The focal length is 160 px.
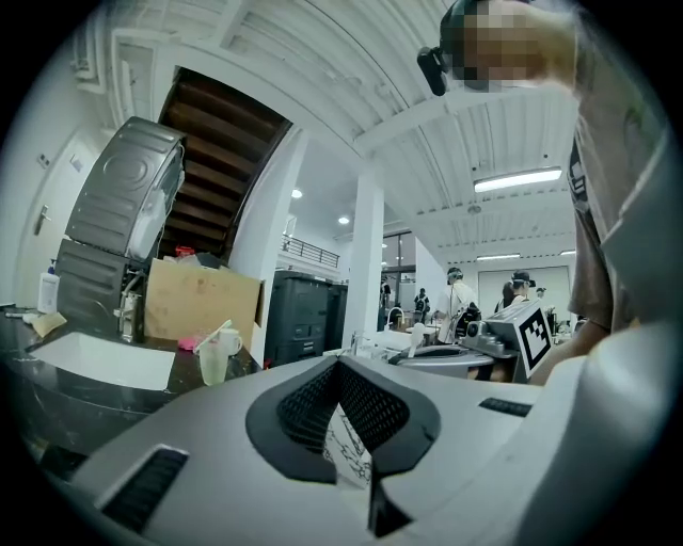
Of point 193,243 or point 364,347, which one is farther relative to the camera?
point 193,243

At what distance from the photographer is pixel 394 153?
160.6 centimetres

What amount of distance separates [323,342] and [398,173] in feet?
7.419

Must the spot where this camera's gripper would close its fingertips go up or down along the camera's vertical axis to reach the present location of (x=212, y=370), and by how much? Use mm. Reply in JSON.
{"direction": "down", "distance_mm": 190}

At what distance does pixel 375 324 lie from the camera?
1.444 metres

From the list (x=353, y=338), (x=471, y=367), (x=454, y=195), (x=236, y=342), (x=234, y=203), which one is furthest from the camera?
(x=454, y=195)

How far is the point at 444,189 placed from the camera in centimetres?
200.0

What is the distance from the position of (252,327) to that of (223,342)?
10.25 inches

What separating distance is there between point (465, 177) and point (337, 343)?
2.725 metres

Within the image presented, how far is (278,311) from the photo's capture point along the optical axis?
119.9cm

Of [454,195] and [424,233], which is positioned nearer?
[454,195]

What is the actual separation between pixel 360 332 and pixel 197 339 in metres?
1.155

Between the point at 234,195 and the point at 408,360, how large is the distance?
231.2 cm

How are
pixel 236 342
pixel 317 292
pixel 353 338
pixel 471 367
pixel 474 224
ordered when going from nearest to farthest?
pixel 471 367, pixel 236 342, pixel 353 338, pixel 317 292, pixel 474 224

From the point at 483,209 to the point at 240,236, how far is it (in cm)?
374.6

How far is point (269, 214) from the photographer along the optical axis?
1115mm

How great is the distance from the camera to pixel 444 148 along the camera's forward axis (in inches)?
54.70

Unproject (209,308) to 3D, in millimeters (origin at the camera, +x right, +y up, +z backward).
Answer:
(-592, -158, -594)

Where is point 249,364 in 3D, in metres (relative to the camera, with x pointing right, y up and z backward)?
(-0.331, -0.324, -0.483)

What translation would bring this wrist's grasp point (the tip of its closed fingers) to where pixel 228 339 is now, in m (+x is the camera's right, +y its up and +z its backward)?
(-0.428, -0.193, -0.392)

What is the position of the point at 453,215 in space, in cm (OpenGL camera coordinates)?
(193.4, 100.9, -240.8)

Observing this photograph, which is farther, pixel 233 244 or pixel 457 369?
pixel 233 244

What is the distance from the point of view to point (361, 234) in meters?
1.569

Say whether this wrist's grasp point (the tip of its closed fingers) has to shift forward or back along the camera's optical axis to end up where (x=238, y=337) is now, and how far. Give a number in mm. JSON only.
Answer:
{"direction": "forward", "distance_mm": 423}

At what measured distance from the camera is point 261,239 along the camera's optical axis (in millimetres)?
1092

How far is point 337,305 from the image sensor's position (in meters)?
1.791

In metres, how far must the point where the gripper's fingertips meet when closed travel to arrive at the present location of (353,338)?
1.001
